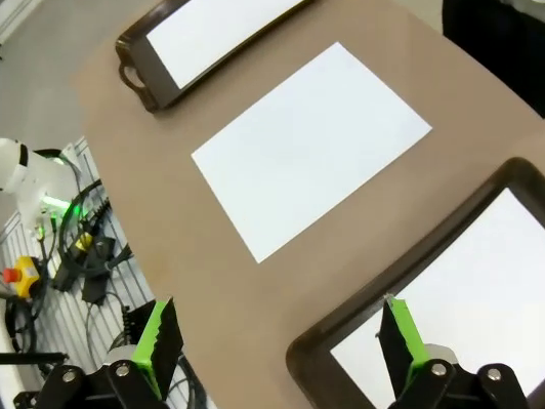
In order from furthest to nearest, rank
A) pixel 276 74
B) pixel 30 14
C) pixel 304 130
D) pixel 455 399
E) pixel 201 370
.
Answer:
pixel 30 14
pixel 276 74
pixel 304 130
pixel 201 370
pixel 455 399

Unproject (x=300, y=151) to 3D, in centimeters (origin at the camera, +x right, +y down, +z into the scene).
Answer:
(3.9, -7.5, 51.3)

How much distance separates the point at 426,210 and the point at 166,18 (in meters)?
0.645

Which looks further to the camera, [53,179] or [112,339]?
[53,179]

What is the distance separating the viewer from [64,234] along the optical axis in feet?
2.527

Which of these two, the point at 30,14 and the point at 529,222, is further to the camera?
the point at 30,14

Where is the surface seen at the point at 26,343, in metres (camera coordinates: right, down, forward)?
(-0.620, 0.351, 0.735)

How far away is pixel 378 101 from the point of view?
49.7 centimetres

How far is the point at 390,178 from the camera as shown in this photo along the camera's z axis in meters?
0.460

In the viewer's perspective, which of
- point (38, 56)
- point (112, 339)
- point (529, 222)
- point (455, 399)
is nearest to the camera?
point (455, 399)

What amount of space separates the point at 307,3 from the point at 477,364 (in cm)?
61.3

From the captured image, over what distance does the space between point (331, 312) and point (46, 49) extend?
3353 millimetres

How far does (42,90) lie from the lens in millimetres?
2406

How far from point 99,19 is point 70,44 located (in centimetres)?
32.2

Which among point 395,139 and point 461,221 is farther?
point 395,139

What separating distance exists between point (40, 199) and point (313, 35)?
27.06 inches

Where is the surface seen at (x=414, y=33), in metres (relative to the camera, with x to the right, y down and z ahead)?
(0.224, -0.271, 0.512)

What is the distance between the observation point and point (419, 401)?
7.6 cm

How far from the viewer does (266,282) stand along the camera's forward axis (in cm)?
47.5

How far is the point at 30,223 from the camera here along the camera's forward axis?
2.511 feet

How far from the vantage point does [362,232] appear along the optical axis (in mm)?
453

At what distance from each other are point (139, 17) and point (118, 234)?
19.40 inches

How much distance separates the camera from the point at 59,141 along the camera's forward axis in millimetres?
2110
